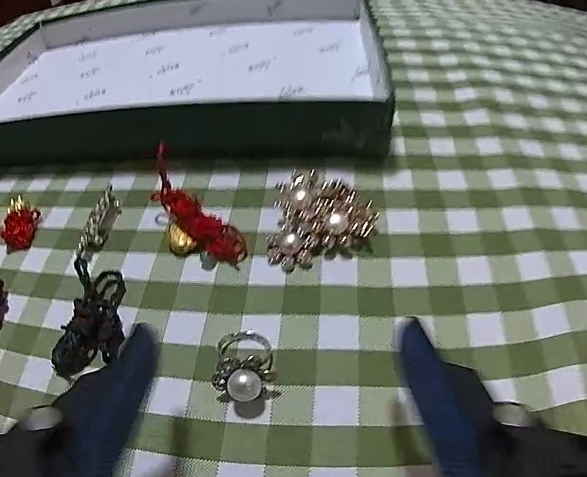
sensor-to-surface at (526, 131) distance:
24.0 cm
more remote of the surface at (25, 390) and the surface at (164, 223):
the surface at (164, 223)
the surface at (105, 181) to the surface at (25, 390) dist:
12.4 cm
farthest of the surface at (289, 77) and the surface at (164, 14):
the surface at (164, 14)
distance camera to the surface at (105, 181):
22.5 cm
the surface at (526, 131) → the surface at (164, 223) length:
21.8 cm
true distance the surface at (15, 121) to the surface at (289, 77):
18.2 cm
camera depth of the surface at (15, 121):
21.2 cm
